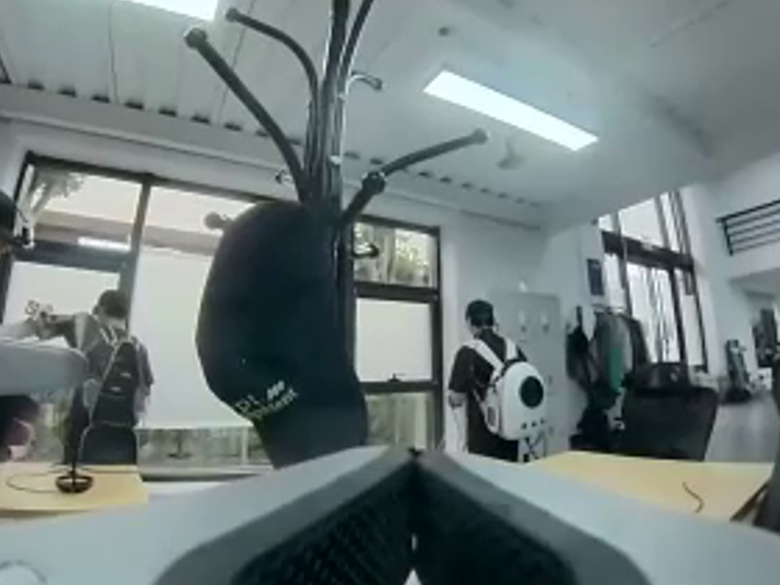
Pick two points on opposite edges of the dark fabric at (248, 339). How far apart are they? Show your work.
True size ≈ 13.2 cm
Opposite edges: (198, 350), (339, 320)
Size in pixels = sqrt((339 - 198)^2 + (350 - 320)^2) = 144 px
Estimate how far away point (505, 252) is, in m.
4.35
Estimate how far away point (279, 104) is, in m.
2.69
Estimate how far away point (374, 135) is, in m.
3.11
